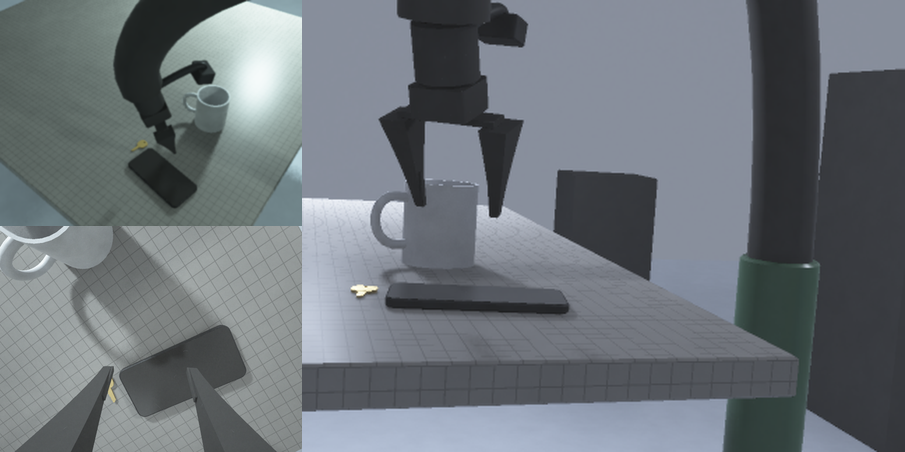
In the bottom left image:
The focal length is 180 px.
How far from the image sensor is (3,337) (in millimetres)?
232

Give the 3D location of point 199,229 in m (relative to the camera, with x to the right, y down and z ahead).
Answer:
(0.054, -0.124, 0.201)

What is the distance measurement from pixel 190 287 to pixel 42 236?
17.0 centimetres

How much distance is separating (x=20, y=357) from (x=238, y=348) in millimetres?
282

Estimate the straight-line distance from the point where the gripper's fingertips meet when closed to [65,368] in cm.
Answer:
13.9

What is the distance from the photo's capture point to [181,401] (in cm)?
22.8

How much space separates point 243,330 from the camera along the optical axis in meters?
0.218

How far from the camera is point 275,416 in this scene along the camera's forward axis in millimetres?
234

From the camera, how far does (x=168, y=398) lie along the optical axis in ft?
0.747

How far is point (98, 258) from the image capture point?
19.7cm

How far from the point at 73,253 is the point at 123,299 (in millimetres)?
72

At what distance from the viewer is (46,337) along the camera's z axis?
0.229 meters

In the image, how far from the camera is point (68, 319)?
22.4 cm

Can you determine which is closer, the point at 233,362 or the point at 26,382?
the point at 233,362

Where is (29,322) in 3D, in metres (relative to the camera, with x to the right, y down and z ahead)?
(-0.154, -0.021, 0.227)

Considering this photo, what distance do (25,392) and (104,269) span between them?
19.7 centimetres

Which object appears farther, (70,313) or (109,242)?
(70,313)

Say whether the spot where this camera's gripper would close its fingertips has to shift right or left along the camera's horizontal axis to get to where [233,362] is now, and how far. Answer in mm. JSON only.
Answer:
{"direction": "right", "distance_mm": 100}

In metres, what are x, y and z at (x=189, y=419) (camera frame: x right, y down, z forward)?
(0.052, 0.108, 0.240)

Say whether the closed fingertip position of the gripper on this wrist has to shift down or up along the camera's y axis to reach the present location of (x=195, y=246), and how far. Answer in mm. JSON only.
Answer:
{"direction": "up", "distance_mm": 132}

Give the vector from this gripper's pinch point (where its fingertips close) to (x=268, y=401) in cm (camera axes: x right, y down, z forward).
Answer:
(15.3, 5.5, 7.6)

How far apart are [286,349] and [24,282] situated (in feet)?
1.088

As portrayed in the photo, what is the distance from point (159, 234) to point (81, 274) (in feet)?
0.335

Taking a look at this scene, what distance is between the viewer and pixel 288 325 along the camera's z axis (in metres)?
0.214
